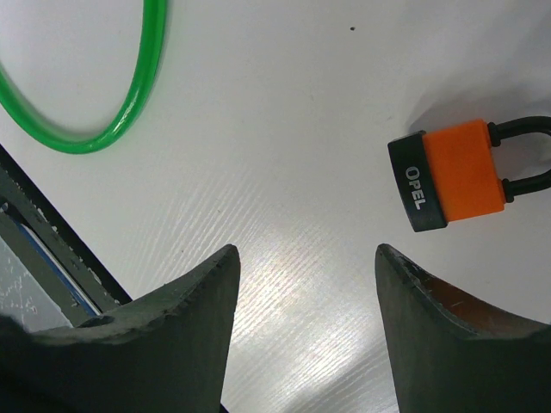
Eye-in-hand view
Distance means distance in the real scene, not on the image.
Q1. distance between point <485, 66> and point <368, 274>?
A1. 128 millimetres

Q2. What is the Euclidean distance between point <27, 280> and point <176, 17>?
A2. 447 millimetres

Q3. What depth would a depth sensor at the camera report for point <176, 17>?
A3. 243 millimetres

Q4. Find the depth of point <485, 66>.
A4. 154 millimetres

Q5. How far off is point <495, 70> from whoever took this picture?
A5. 152 millimetres

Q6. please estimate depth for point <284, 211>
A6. 243 millimetres

